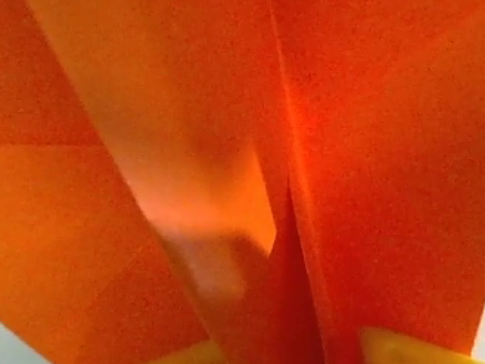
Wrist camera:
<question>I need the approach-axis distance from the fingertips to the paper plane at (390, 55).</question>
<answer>About 1.7cm</answer>
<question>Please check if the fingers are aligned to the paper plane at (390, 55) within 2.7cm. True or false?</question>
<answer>False</answer>
